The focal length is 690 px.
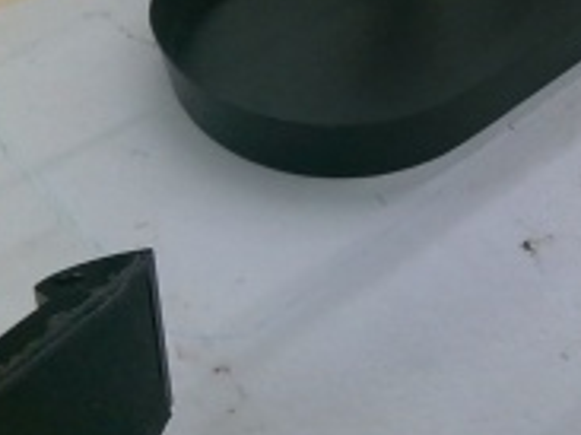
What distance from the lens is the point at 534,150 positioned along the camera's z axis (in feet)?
0.874

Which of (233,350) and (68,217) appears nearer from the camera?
(233,350)

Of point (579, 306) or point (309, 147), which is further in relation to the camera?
point (309, 147)

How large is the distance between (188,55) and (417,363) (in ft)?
0.552

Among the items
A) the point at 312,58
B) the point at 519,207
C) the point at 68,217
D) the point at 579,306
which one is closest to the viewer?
the point at 579,306

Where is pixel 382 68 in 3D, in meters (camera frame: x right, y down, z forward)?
(0.041, -0.065, 0.299)

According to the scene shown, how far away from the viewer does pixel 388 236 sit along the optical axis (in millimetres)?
251

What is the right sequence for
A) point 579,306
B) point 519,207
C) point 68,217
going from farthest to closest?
point 68,217, point 519,207, point 579,306

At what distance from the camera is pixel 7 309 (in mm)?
252

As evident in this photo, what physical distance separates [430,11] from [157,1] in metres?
0.119

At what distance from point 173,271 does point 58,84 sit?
0.110 metres

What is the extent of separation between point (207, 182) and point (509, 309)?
12.3cm

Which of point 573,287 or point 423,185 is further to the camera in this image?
point 423,185

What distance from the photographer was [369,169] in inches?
10.38

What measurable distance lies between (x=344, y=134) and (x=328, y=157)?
0.048ft

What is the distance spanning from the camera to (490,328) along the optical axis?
225 millimetres

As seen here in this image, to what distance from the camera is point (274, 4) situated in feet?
1.073

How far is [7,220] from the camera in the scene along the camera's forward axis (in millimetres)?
274

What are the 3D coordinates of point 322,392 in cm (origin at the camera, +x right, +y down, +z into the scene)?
(1.1, 5.6, 22.0)

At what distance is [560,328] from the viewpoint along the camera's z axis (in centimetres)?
22.2

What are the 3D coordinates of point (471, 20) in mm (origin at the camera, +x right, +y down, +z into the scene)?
(84, -91, 312)

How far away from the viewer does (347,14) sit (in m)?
0.320
